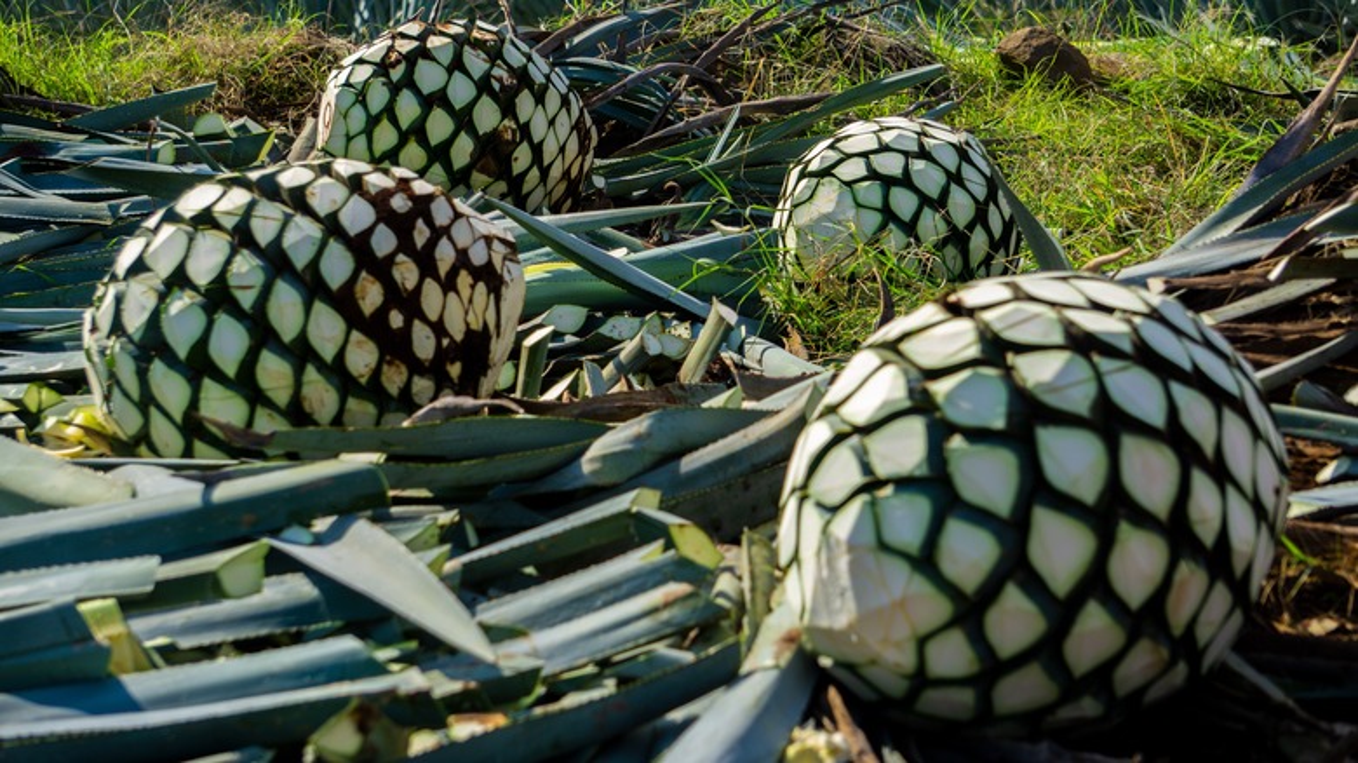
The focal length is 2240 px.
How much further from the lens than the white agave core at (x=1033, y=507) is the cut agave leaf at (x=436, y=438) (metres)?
0.45

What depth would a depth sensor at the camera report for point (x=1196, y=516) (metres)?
2.21

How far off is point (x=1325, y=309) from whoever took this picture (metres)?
2.96

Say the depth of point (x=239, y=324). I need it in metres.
2.79

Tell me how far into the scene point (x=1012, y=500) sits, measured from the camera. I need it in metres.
2.19

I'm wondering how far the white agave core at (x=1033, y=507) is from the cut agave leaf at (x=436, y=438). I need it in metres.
0.78

